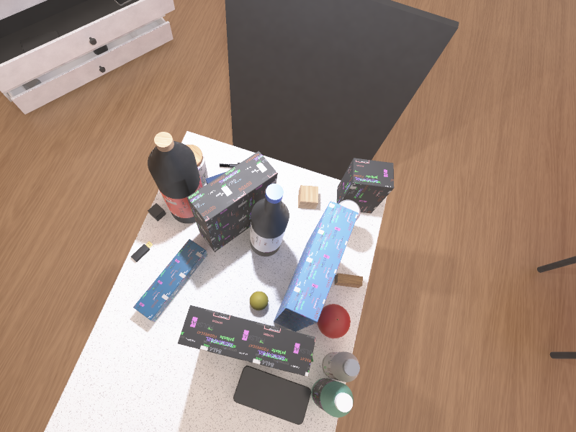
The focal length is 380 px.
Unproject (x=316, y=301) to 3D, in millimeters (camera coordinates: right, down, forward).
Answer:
(46, 137, 605)

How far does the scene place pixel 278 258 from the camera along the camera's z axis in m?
0.904

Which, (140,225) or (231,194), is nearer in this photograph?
(231,194)

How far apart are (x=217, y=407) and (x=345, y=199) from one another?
53.6cm

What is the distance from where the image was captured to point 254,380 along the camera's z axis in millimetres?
799

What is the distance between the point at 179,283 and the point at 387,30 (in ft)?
2.586

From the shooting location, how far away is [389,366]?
1.549 m

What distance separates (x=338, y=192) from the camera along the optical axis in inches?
37.75

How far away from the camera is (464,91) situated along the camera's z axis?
210.2cm

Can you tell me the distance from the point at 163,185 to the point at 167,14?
1.759 m

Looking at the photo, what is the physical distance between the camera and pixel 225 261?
88.8 centimetres

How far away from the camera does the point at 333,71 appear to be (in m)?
1.115

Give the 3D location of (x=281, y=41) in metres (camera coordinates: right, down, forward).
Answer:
(-0.017, -0.497, 1.068)

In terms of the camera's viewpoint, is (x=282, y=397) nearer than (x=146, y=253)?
Yes

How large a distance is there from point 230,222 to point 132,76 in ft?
4.847

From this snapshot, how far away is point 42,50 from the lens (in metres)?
1.468

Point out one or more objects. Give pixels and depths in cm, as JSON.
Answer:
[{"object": "box", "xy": [366, 183], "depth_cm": 81.9}, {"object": "cube", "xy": [307, 196], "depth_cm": 92.0}]

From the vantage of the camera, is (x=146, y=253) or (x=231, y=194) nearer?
(x=231, y=194)
